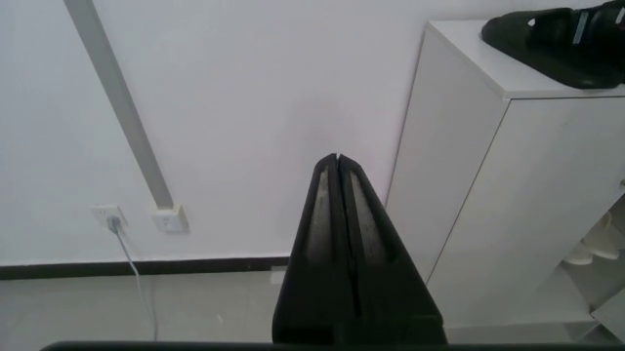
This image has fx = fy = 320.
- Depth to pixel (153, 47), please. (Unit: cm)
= 50.3
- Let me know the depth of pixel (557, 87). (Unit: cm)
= 30.3
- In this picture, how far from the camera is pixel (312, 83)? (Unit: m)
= 0.555
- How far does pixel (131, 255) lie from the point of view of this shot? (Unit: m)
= 0.865
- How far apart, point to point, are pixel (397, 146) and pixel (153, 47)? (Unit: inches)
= 18.7
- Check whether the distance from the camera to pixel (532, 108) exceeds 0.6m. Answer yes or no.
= No
